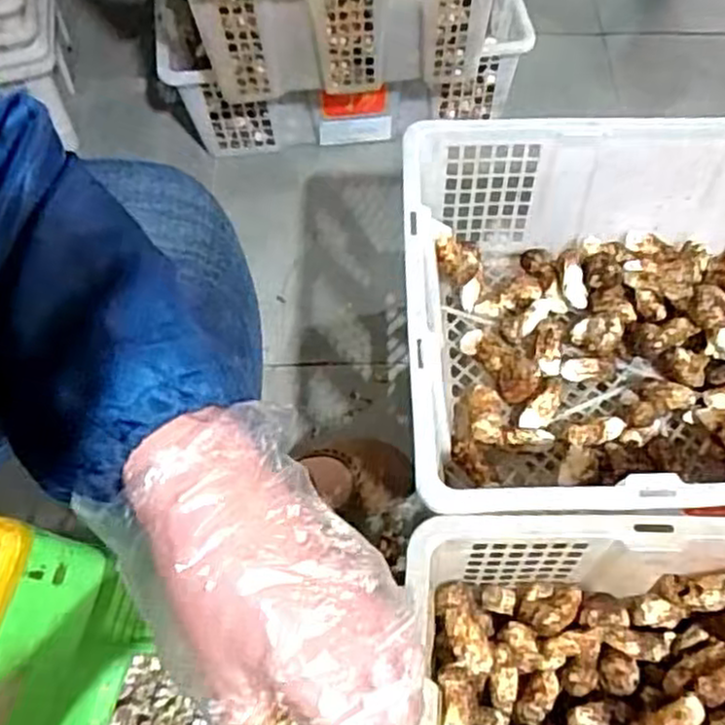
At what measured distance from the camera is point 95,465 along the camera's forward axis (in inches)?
11.28

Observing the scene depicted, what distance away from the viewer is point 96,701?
0.656 meters

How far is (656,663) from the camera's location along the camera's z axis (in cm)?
52.6

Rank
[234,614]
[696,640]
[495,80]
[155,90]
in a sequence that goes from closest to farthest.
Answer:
[234,614] → [696,640] → [495,80] → [155,90]

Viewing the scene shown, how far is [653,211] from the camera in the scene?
2.336ft

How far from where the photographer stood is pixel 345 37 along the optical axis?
0.829 m

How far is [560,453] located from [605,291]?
0.170 meters

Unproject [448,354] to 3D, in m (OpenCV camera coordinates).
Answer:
(0.087, -0.010, 0.718)

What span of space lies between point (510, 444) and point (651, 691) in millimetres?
223

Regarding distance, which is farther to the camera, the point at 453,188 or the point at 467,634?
the point at 453,188

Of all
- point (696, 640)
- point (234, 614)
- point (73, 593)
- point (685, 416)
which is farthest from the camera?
point (685, 416)

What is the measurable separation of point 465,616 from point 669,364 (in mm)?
309

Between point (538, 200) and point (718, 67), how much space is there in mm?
657

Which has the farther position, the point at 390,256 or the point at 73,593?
the point at 390,256

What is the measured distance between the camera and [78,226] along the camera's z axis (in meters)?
0.323

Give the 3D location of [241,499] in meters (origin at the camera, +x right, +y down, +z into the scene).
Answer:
(-0.043, 0.050, 0.281)

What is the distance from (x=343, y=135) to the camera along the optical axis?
1.059m

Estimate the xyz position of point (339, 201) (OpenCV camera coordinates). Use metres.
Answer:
(-0.027, -0.225, 1.023)

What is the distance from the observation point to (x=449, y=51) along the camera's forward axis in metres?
0.854

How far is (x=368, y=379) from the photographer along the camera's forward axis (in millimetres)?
898

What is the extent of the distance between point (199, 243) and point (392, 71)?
0.560 meters

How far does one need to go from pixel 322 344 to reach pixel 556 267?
330 millimetres

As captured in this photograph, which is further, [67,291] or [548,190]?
[548,190]
